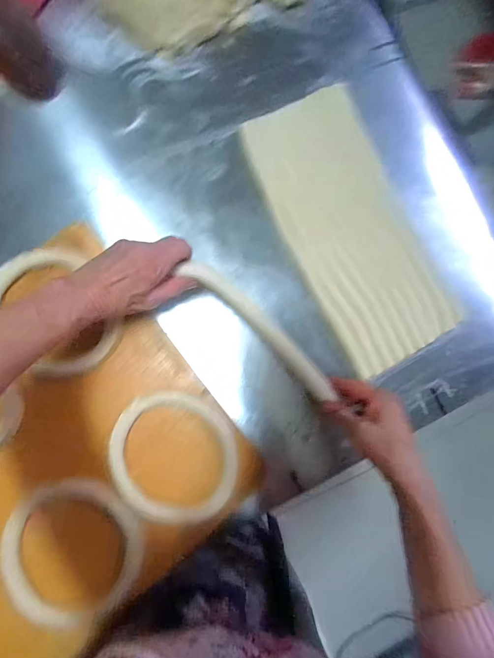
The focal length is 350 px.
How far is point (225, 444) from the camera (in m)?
0.44
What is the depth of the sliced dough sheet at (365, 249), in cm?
49.0
